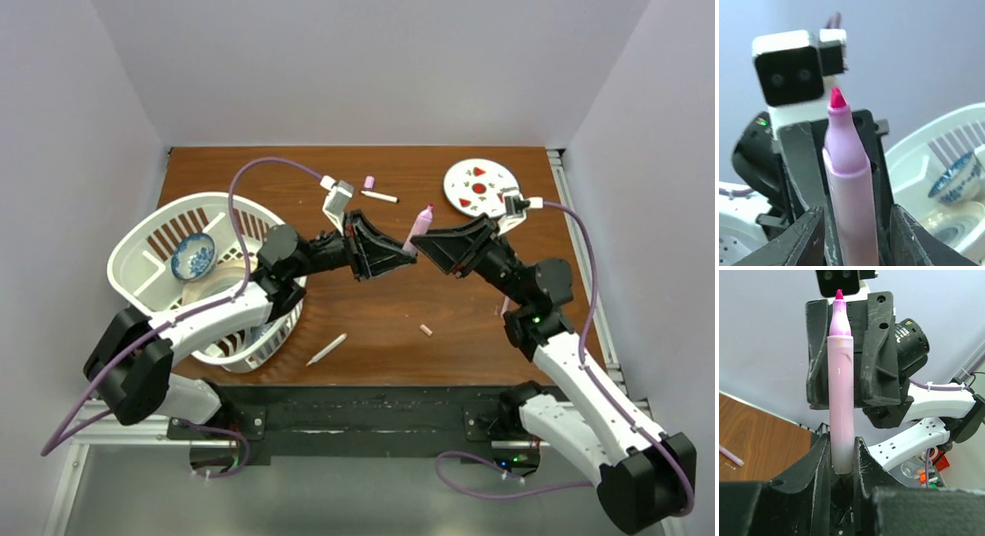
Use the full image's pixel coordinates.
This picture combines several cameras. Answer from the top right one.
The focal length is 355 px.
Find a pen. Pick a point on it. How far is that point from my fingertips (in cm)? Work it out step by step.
Where the fingertips would meet: at (855, 213), depth ≈ 14.9 cm
Pen: at (854, 183), depth ≈ 12.1 cm
Forward = object depth − fingertip depth = 12.1 − 14.9 = -2.8 cm
Right of the fingertips ≈ 0.0 cm
Down from the fingertips ≈ -1.4 cm
Total distance = √(forward² + right² + down²) = √((-2.8)² + 0.0² + (-1.4)²) = 3.1 cm
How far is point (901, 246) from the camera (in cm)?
10.6
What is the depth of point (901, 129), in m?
0.845
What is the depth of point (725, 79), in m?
0.726
